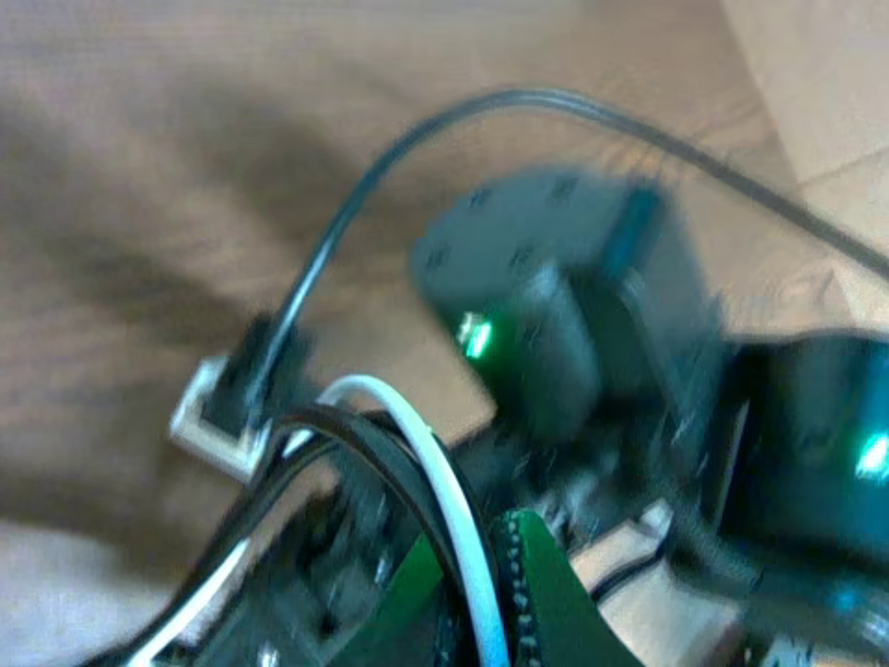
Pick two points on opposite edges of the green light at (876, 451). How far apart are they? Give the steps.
Physical size ≈ 1.2 cm
Opposite edges: (876, 434), (876, 480)
Apparent size = 480 - 434 = 46 px
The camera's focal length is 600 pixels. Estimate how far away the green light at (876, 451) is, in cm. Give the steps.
Distance = focal length * physical size / apparent size = 600 * 1.2 / 46 = 15.7 cm
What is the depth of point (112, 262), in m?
0.29
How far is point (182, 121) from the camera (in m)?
0.33
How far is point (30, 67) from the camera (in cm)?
28.9
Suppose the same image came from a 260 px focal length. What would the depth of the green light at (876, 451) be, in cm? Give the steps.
Distance = focal length * physical size / apparent size = 260 * 1.2 / 46 = 6.8 cm
